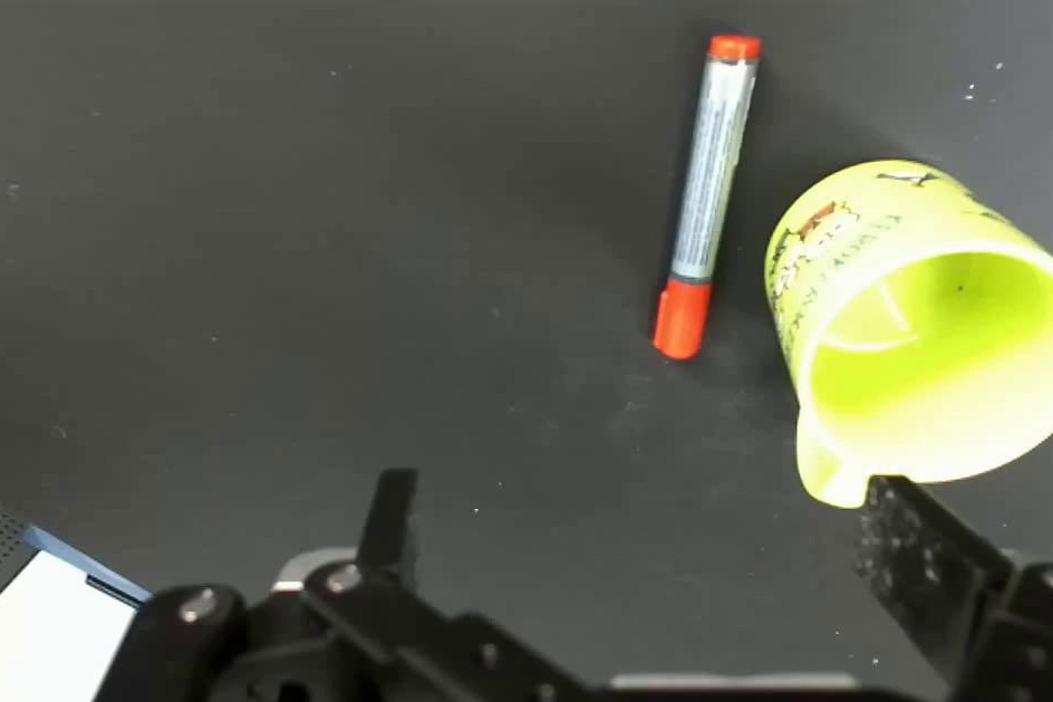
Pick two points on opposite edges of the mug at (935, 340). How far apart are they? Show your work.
True size: about 12.0 cm
Edges: (890, 161), (969, 476)
Apparent size = sqrt((969 - 890)^2 + (476 - 161)^2) = 325 px
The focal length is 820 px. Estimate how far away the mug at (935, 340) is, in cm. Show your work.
Distance = focal length * true size / apparent size = 820 * 12.0 / 325 = 30.3 cm
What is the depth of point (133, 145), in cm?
36.2
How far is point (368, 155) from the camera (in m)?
0.348
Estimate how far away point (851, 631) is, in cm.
44.3
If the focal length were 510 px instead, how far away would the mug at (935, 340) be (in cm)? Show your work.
Distance = focal length * true size / apparent size = 510 * 12.0 / 325 = 18.8 cm
